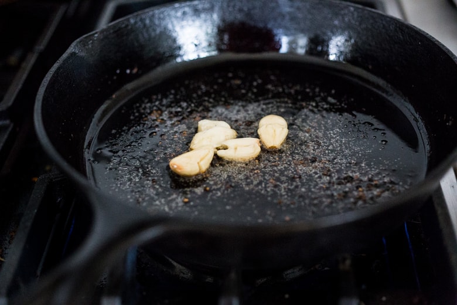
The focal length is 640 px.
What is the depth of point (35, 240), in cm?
36.1
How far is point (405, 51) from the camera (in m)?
0.44
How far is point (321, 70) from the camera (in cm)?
47.2
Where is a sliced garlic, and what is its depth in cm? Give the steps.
Pixel: (212, 137)
Opposite edges: (190, 143), (235, 131)
Apparent size = √((235 - 190)² + (143 - 131)²) = 47 px
Actual size ≈ 2.9 cm
Distance from the camera = focal length · actual size / apparent size = 640 · 2.9 / 47 = 39.5 cm
